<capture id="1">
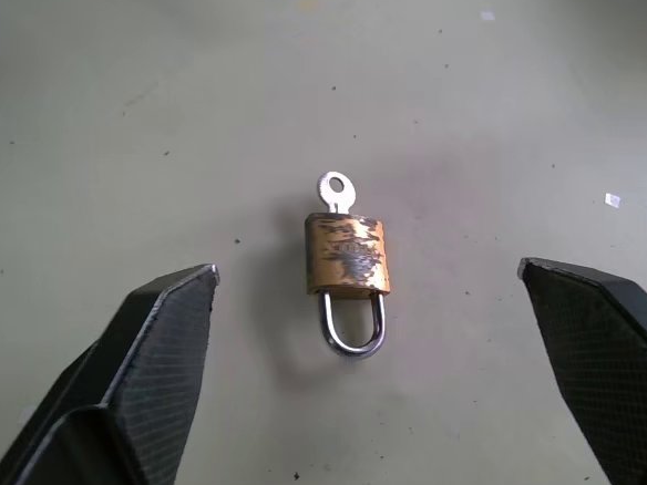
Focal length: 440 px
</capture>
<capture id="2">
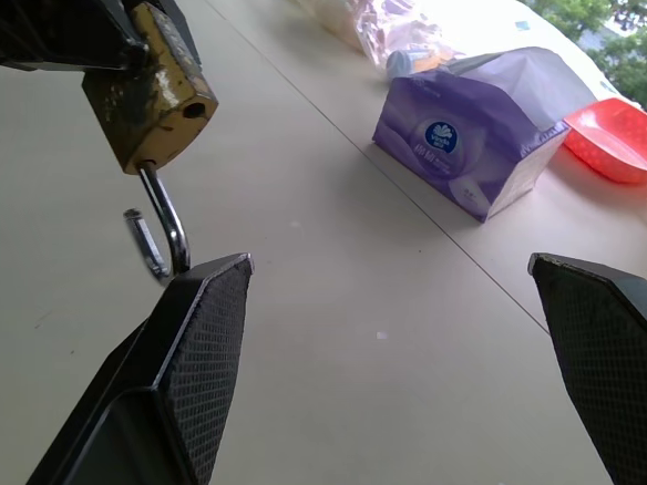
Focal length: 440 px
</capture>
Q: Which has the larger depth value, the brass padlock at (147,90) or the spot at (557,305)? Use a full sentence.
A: Of the brass padlock at (147,90) and the spot at (557,305), the camera is farther from the brass padlock at (147,90).
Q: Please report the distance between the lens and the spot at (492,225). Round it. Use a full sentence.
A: The depth at the spot at (492,225) is 14 inches.
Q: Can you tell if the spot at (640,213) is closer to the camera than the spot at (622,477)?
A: no
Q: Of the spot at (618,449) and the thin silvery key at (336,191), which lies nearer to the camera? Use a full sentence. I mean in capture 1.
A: In the depth comparison of the spot at (618,449) and the thin silvery key at (336,191), the closer one is the spot at (618,449).
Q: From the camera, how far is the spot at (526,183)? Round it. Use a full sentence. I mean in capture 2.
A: The distance between the lens and the spot at (526,183) is 14 inches.
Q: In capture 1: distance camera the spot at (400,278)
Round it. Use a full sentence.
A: The spot at (400,278) appears at a camera distance of 5 inches.
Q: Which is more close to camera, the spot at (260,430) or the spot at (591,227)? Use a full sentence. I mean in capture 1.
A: Looking at the spot at (260,430) and the spot at (591,227), the camera sits closer to the spot at (260,430).
